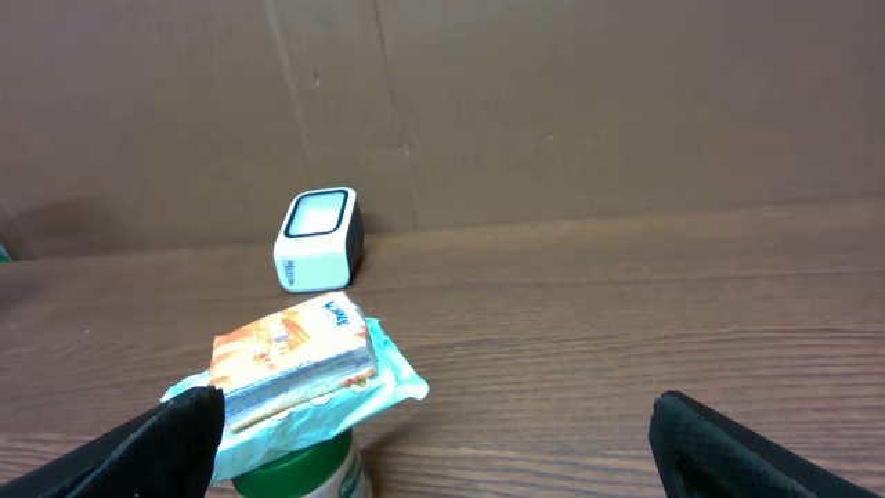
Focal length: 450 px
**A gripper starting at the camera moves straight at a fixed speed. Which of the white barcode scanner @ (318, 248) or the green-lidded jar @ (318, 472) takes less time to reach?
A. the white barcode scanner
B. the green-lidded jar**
B. the green-lidded jar

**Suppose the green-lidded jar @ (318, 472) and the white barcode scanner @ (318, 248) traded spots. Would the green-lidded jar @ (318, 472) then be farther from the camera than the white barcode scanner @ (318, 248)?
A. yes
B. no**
A. yes

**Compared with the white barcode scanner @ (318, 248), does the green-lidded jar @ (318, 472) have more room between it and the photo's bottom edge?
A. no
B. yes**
A. no

